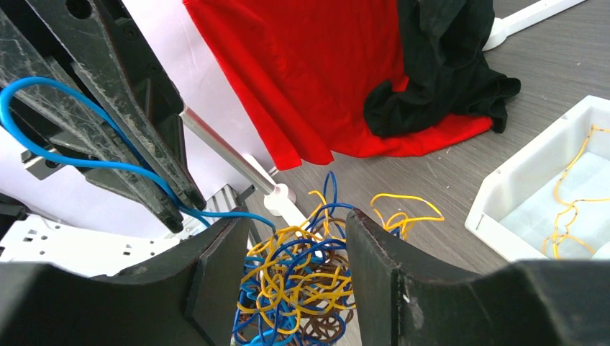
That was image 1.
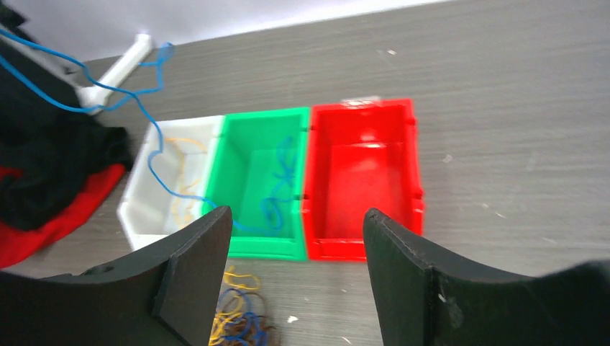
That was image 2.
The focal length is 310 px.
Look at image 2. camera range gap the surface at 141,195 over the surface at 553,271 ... 10.5 cm.
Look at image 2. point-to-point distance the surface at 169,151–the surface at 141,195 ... 8.8 cm.
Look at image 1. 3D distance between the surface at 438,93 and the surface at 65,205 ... 70.5 cm.
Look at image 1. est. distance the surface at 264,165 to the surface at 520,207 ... 51.0 cm.
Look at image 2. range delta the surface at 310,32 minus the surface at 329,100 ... 8.4 cm.
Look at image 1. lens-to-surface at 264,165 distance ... 73.4 cm.
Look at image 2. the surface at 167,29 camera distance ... 65.9 cm.
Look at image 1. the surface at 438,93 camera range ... 40.9 cm.
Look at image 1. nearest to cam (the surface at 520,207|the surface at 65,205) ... The surface at 520,207.
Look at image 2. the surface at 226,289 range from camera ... 39.2 cm.
